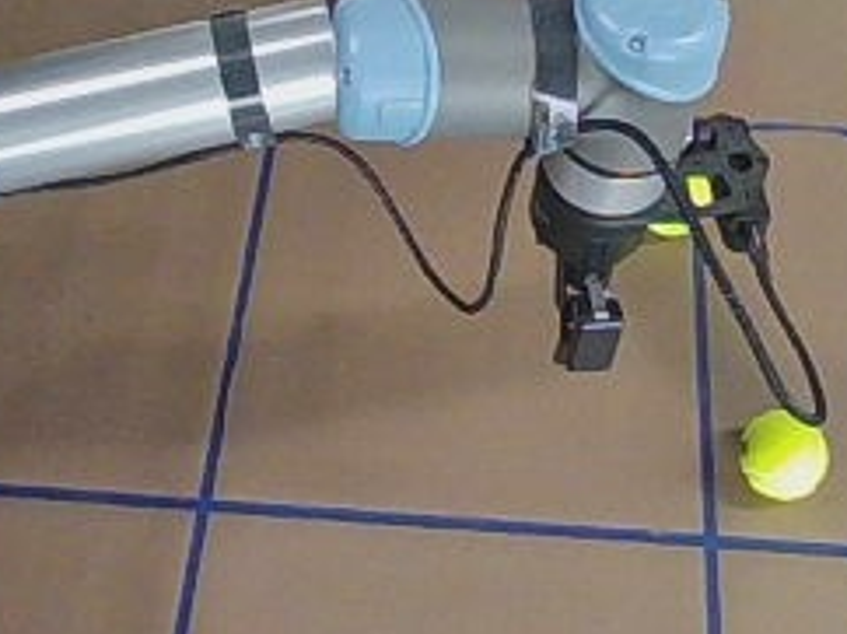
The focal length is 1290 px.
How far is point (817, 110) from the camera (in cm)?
124.5
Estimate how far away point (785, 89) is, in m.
1.262
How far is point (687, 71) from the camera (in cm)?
62.1
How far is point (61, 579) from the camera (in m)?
0.987
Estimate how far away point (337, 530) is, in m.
1.007
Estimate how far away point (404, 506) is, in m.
1.021
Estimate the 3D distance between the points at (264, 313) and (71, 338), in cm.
16.4
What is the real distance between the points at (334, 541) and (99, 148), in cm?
41.6
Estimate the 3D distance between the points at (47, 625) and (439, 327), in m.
0.383
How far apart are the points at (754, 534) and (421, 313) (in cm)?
32.4
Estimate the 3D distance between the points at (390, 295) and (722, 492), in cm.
32.0
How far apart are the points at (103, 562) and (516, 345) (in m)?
0.372
